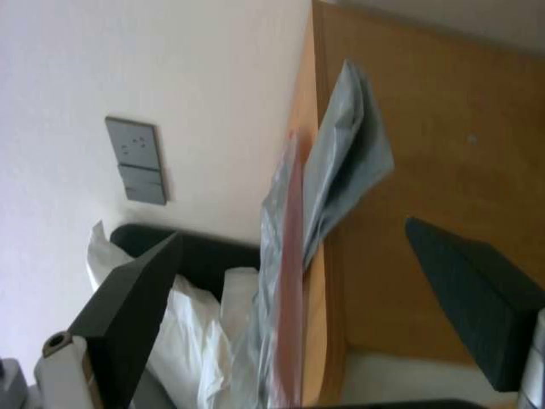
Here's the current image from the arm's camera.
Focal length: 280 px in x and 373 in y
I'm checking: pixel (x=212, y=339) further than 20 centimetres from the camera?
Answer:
yes
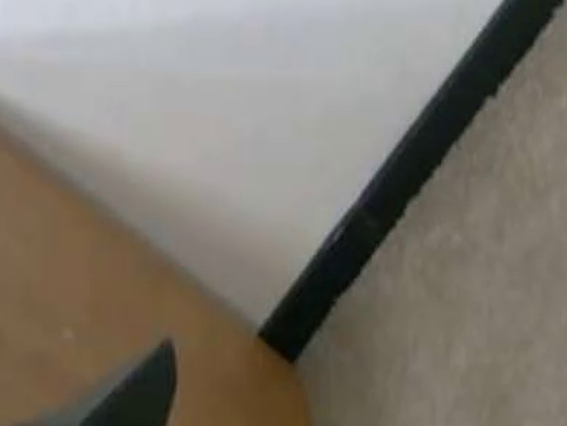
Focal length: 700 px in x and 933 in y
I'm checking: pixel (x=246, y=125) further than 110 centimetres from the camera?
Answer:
no
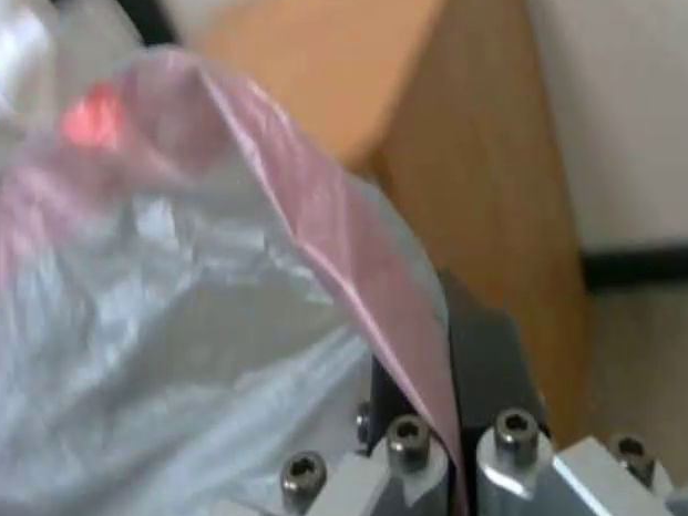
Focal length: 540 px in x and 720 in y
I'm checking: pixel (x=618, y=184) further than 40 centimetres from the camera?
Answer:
yes
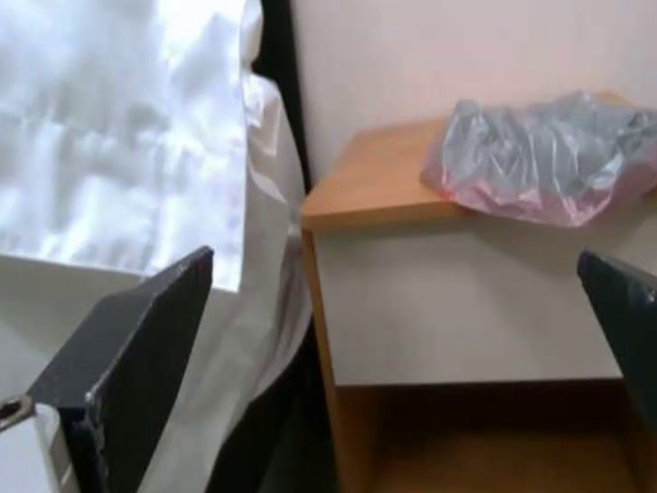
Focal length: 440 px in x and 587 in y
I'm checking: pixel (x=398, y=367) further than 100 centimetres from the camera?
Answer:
no
